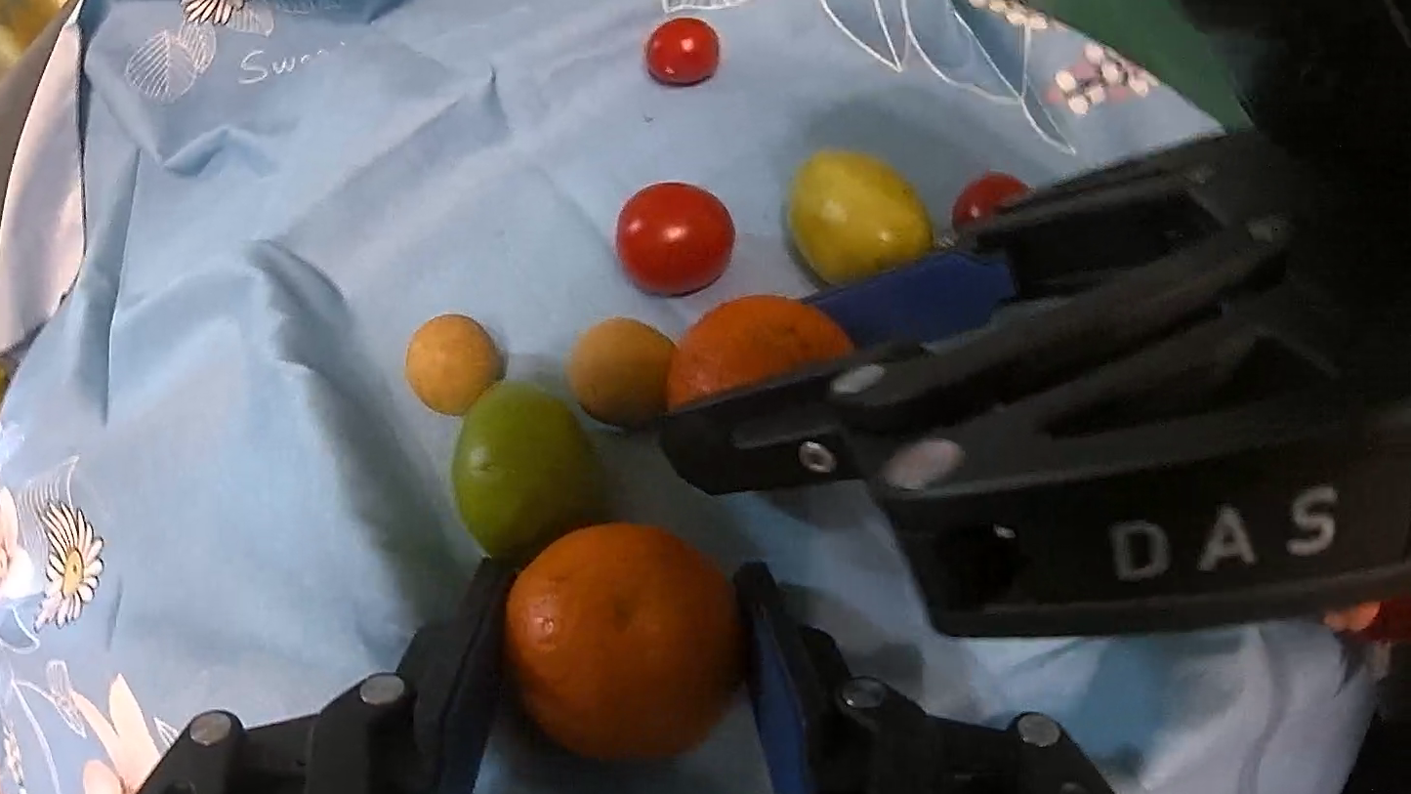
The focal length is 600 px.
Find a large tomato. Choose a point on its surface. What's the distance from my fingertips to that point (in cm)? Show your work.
Where the fingertips would meet: at (631, 583), depth ≈ 13.1 cm
Large tomato: at (676, 231), depth ≈ 14.7 cm
Forward = object depth - fingertip depth = 14.7 - 13.1 = 1.6 cm
Right of the fingertips ≈ 1.1 cm
Down from the fingertips ≈ -8.4 cm
Straight-line distance = √(forward² + right² + down²) = √(1.6² + 1.1² + (-8.4)²) = 8.6 cm
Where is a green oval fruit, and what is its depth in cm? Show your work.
Pixel: (523, 465)
Edges: (455, 498), (585, 433)
Apparent size = √((585 - 455)² + (498 - 433)²) = 145 px
True size ≈ 3.0 cm
Distance = focal length × true size / apparent size = 600 × 3.0 / 145 = 12.4 cm
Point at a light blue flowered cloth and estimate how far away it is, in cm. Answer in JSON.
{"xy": [394, 112], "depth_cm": 19.0}
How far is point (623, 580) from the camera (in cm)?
9.4
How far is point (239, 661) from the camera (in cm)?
13.4
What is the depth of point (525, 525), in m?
0.118
